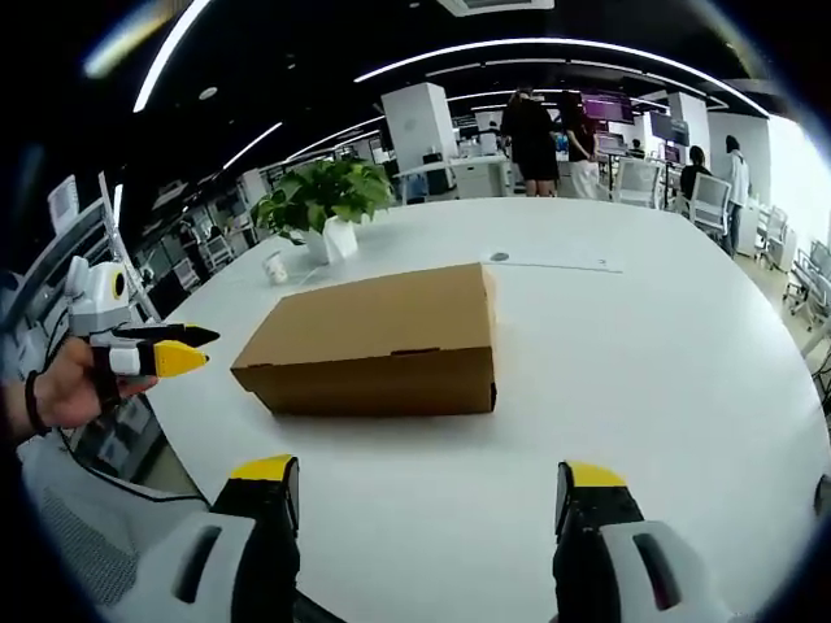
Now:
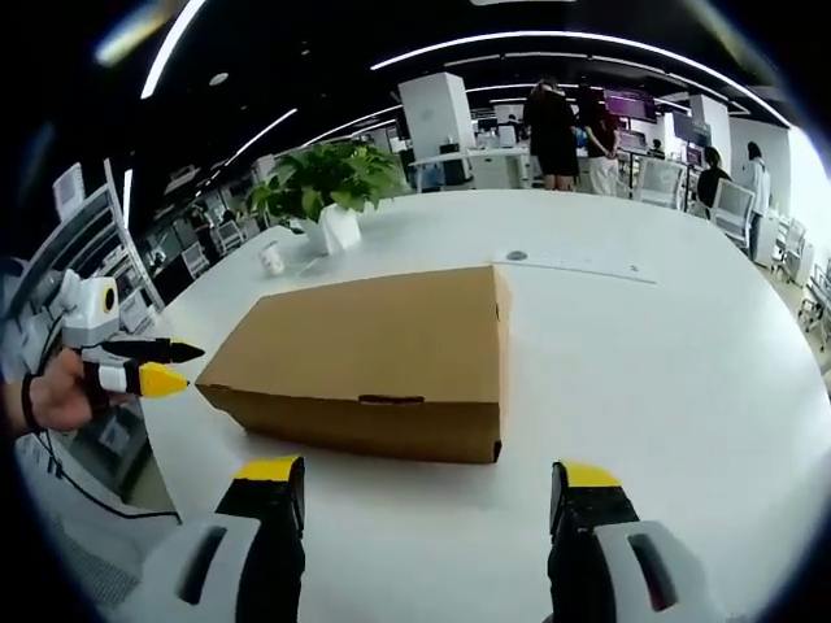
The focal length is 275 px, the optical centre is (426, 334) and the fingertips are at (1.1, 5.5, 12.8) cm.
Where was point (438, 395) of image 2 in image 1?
[445, 346]
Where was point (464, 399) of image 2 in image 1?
[464, 346]
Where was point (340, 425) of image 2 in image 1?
[356, 389]
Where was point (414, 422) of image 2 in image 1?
[422, 374]
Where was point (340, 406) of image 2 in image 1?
[358, 367]
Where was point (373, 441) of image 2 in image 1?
[385, 401]
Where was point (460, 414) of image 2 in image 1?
[461, 360]
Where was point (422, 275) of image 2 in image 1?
[420, 273]
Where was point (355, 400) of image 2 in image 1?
[385, 355]
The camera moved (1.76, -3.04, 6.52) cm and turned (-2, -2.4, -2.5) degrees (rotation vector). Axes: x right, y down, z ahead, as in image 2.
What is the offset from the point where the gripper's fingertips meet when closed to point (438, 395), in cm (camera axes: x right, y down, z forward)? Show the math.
Match in image 1: (445, 346)
Lens distortion: small
Corrected for the turn = (445, 346) rotated by (2, 2.4, 2.5) degrees = (456, 337)
Shift in y = 337 - 395 = -58 px
Pixels from centre = 337 - 334 = 3 px
Depth = (focal length * move down - pixels from centre * move ahead) / shift = (275 * (-3.04) - 3 * 6.52) / (-58) = (-836 - 19.56) / (-58) = -855.56 / (-58) = 14.8 cm
Right of the camera = (x - centre x) * depth / focal length = (438 - 426) * 14.8 / 275 = 0.6 cm
Down from the camera = (y - centre y) * depth / focal length = (395 - 334) * 14.8 / 275 = 3.3 cm
From the fingertips = (right, down, depth) - fingertips = (0.6, 3.3, 14.8) - (1.1, 5.5, 12.8) = (-0.5, -2.2, 2.0) cm
If I closed now, would that point be between the fingertips? no
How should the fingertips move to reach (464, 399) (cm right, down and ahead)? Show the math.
Match in image 1: (464, 346)
Lens distortion: small
Corrected for the turn = (464, 346) rotated by (2, 2.4, 2.5) degrees = (475, 338)
Shift in y = 338 - 399 = -61 px
Pixels from centre = 338 - 334 = 4 px
Depth = (focal length * move down - pixels from centre * move ahead) / shift = (275 * (-3.04) - 4 * 6.52) / (-61) = (-836 - 26.08) / (-61) = -862.08 / (-61) = 14.1 cm
Right of the camera = (x - centre x) * depth / focal length = (464 - 426) * 14.1 / 275 = 1.9 cm
Down from the camera = (y - centre y) * depth / focal length = (399 - 334) * 14.1 / 275 = 3.3 cm
From the fingertips = (right, down, depth) - fingertips = (1.9, 3.3, 14.1) - (1.1, 5.5, 12.8) = (0.8, -2.2, 1.3) cm
If I closed now, would that point be between the fingertips? no
